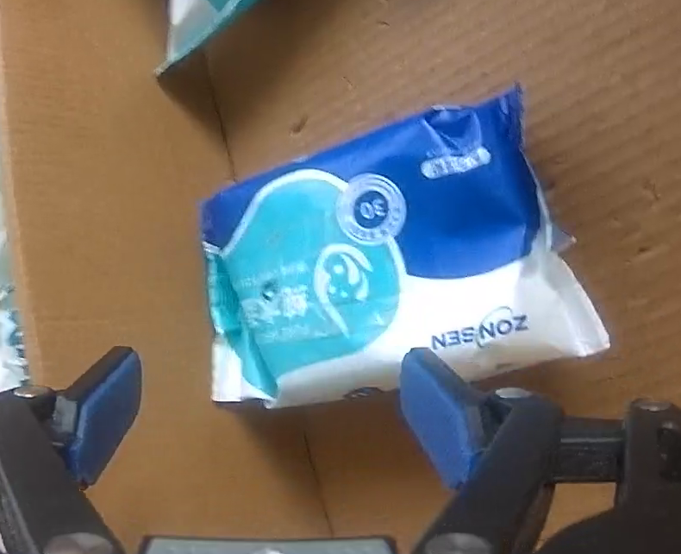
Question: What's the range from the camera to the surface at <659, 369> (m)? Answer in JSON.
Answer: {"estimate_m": 0.204}

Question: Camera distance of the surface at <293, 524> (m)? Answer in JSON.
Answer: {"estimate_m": 0.272}

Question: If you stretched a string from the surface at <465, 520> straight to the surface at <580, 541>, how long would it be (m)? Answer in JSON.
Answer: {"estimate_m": 0.013}

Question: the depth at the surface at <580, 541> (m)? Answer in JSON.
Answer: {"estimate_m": 0.061}

